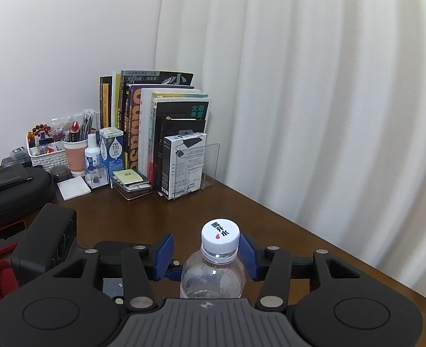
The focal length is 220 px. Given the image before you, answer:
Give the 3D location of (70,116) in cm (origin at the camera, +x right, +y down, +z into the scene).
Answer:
(-49.3, -20.6, 64.5)

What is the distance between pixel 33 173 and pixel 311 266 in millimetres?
630

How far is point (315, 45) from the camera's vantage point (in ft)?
1.310

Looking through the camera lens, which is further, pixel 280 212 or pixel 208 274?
pixel 280 212

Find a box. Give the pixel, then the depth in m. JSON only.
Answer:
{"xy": [185, 165], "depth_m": 0.520}

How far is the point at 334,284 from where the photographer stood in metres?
0.060

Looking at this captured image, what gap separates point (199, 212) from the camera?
50.9 centimetres

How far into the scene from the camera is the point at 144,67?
30.60 inches

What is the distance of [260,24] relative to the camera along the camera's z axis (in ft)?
1.518

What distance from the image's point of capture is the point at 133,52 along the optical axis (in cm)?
71.9

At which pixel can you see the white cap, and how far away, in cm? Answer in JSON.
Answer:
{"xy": [220, 237], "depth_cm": 16.1}

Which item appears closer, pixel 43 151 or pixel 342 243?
pixel 342 243

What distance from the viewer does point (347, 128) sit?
401 millimetres

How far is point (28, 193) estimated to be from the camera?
1.239 ft

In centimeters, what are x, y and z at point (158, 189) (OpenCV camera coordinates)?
(-13.7, 3.9, 55.0)

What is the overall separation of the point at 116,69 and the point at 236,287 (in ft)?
2.663

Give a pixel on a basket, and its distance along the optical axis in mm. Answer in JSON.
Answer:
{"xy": [45, 158], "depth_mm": 526}

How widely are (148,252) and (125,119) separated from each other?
512mm

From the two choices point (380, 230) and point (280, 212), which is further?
point (280, 212)

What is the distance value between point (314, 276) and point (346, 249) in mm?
505
